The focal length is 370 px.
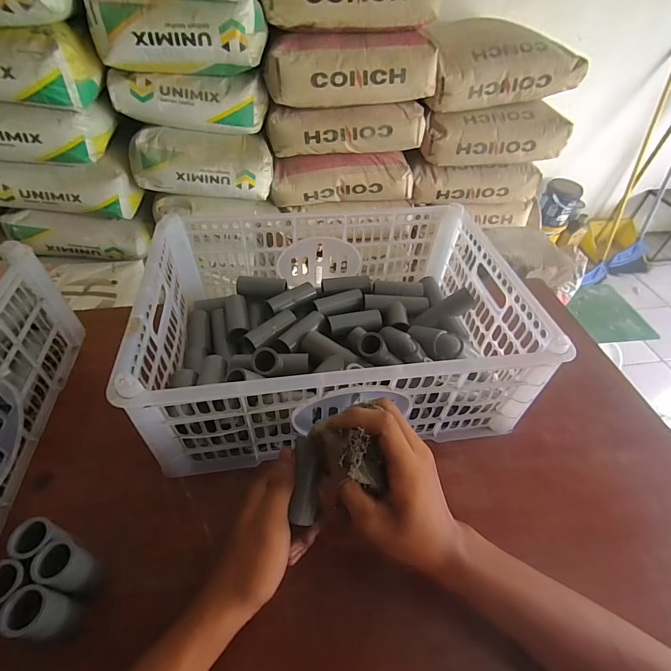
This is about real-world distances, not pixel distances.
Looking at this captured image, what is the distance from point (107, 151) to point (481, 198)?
104.6cm

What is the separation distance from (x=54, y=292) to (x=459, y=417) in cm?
50.9

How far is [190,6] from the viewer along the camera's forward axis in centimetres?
75.5

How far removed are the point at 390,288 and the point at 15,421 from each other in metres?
0.458

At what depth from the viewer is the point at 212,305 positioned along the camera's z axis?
20.12 inches

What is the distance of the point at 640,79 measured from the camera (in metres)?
1.521

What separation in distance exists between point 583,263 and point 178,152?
3.568ft

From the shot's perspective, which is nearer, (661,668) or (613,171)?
(661,668)

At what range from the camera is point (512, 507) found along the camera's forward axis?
387mm

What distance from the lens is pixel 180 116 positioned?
884 millimetres

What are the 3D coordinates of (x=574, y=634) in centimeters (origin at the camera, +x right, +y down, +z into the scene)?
(17.1, 21.4, 26.8)

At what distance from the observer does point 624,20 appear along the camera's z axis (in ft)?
4.573

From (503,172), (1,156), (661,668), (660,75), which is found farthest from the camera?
(660,75)

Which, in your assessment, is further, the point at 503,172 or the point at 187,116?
the point at 503,172

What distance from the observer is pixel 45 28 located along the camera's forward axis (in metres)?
0.723

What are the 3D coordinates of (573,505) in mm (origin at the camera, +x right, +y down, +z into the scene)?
(250, 179, 393)

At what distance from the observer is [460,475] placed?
406 millimetres

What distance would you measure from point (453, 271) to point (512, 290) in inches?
5.32

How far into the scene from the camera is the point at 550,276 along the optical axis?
3.015ft

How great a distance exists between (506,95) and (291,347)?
100.6 cm

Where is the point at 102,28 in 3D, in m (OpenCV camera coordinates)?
(-0.480, -0.631, 0.746)

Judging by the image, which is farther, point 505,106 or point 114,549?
point 505,106

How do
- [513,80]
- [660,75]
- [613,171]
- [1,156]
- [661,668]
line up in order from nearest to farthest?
1. [661,668]
2. [1,156]
3. [513,80]
4. [660,75]
5. [613,171]
